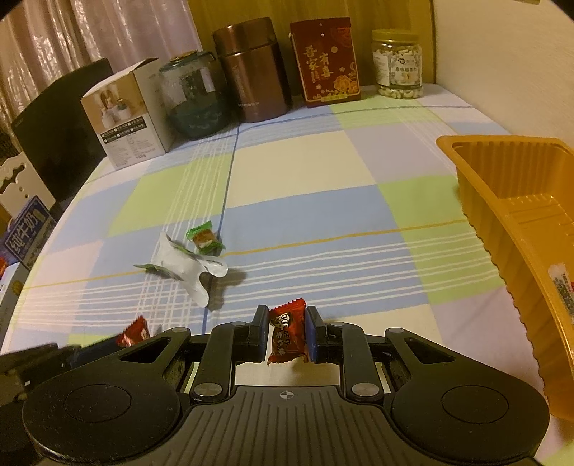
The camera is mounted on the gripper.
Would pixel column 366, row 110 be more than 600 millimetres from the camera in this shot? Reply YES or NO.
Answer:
NO.
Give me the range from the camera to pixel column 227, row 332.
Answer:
Roughly 8.8 centimetres.
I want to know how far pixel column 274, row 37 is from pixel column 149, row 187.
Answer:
Roughly 33.6 centimetres.
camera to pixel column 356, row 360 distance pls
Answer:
Roughly 7.0 centimetres.
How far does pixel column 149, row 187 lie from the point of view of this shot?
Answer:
Roughly 38.0 centimetres.
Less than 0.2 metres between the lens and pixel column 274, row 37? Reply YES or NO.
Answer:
NO.
